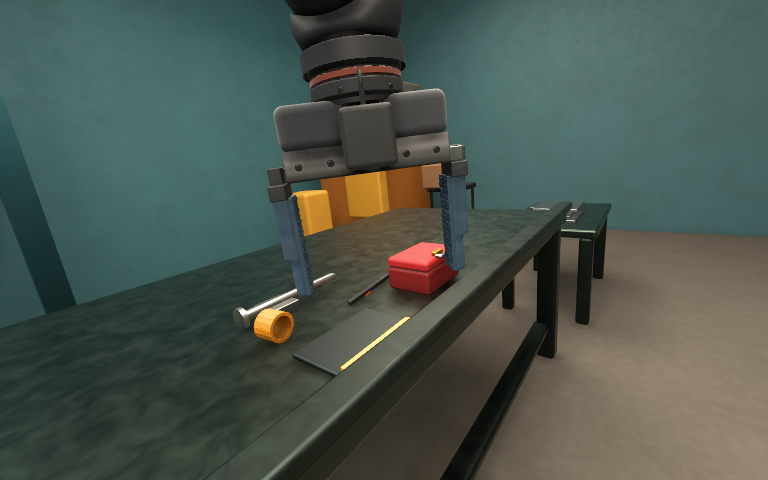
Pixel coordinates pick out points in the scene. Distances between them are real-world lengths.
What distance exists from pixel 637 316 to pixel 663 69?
3154 millimetres

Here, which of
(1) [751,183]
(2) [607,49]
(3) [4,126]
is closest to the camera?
(3) [4,126]

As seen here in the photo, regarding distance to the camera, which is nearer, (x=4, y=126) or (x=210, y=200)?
(x=4, y=126)

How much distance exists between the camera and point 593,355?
1848mm

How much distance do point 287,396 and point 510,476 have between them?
1141 mm

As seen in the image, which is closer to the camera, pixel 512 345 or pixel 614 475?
pixel 614 475

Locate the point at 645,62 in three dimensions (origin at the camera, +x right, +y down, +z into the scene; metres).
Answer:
(2.995, -2.033, 3.697)

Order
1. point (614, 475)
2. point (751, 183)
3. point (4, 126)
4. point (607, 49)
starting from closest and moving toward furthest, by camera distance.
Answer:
point (614, 475), point (4, 126), point (751, 183), point (607, 49)

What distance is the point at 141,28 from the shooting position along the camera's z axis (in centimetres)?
315.2

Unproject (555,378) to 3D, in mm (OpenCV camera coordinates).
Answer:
(902, 729, 1698)

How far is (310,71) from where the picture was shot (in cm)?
20.3

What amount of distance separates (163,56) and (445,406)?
4.103 metres

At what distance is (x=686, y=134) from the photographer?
143.26 inches

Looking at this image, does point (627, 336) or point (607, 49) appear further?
point (607, 49)

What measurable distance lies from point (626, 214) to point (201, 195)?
17.182 ft

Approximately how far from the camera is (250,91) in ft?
13.306

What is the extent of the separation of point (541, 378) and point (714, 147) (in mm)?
3755

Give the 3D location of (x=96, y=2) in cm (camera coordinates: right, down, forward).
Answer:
(-257.1, -212.4, 288.7)

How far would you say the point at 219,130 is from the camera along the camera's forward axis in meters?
3.797

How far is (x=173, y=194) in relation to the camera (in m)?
3.473

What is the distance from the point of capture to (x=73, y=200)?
9.399 ft

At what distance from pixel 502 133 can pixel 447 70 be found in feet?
4.458

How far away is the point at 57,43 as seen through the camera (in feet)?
8.915
